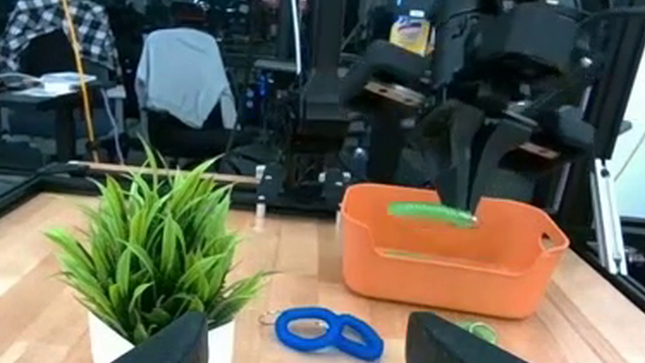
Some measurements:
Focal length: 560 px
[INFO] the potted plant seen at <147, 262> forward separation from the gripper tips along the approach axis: 17.4cm
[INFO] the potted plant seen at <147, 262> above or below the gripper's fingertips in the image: Above
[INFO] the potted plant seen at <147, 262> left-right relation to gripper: Left
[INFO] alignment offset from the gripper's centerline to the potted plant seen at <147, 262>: Left 7.0cm; down 5.4cm
